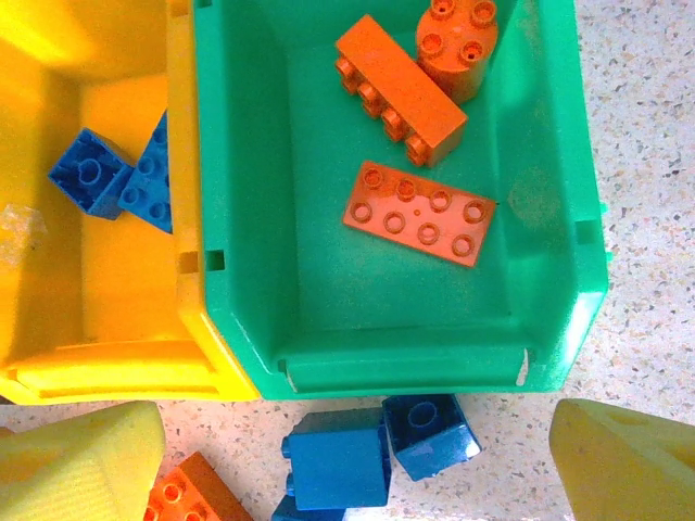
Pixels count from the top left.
**Select the object farther from the gripper's fingertips: the blue lego seen at (90, 173) or the orange brick seen at (394, 89).**
the blue lego

**Ignoring horizontal offset, is the blue brick seen at (432, 439) down or up from the blue lego seen at (90, 173) in the frame?**
down

**On which side of the blue brick seen at (432, 439) do the gripper's jaws appear in the photo, left or right?**
left

**If the gripper moves 90 millimetres forward, will its fingertips undershoot the blue brick seen at (432, 439)?**
no

